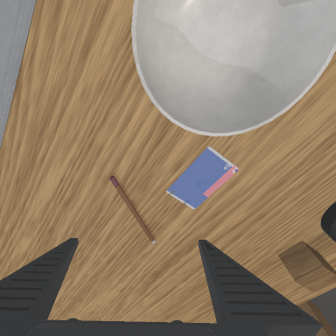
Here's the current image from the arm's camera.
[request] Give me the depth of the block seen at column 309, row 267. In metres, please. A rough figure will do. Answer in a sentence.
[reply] The depth of the block seen at column 309, row 267 is 0.29 m.
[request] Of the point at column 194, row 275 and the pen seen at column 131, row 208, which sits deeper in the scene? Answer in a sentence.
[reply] In this photo, of the point at column 194, row 275 and the pen seen at column 131, row 208, the more distant one is the point at column 194, row 275.
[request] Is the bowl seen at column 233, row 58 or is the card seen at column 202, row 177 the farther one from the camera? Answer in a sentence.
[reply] Comparing the card seen at column 202, row 177 and the bowl seen at column 233, row 58, the more distant object is the card.
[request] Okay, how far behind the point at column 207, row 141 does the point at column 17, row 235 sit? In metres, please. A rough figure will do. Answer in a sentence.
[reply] The camera's distance to the point at column 17, row 235 is greater than its distance to the point at column 207, row 141 by 0.06 m.
